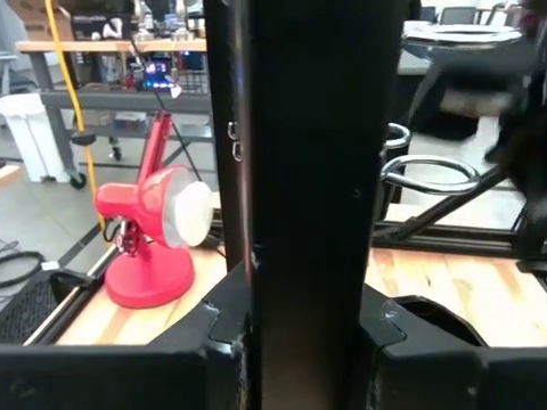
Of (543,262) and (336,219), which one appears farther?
(543,262)

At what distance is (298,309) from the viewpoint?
0.067 meters

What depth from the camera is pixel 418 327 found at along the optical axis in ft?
0.212

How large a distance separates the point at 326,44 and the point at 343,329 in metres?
0.049

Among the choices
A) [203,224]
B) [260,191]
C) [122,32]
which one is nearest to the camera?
[260,191]

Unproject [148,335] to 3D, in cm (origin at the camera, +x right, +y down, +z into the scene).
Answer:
(-17.5, 18.2, 50.4)

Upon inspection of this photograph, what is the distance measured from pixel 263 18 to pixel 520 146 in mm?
230

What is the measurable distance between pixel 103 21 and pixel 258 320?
93.76 inches

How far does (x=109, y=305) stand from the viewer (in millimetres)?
551

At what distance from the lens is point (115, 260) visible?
61.0 cm

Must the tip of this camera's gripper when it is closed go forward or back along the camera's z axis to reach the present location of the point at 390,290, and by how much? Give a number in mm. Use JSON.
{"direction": "forward", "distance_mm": 477}

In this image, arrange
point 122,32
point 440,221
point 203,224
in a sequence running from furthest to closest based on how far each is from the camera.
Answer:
point 122,32 → point 440,221 → point 203,224

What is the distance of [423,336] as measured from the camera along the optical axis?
6.1 cm

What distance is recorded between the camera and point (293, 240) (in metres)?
0.062

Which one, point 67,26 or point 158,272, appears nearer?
point 158,272

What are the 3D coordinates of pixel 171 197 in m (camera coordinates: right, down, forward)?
(-0.143, -0.010, 0.511)

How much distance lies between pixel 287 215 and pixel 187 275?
55.2 cm

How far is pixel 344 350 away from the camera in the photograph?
71mm

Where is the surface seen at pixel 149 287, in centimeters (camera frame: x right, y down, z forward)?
(-18.9, 12.6, 55.2)

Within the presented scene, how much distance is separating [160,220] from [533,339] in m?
0.525

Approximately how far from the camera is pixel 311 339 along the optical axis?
2.73 inches

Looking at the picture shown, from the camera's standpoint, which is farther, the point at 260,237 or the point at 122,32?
the point at 122,32

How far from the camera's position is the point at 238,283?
0.272 ft

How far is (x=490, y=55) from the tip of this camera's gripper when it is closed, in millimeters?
183

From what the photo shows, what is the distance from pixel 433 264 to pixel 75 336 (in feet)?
1.884

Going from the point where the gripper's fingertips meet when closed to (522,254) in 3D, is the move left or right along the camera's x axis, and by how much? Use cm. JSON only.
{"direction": "right", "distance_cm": 42.6}

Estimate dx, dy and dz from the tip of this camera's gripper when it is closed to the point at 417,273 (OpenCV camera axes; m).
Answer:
(0.233, 0.095, 0.511)
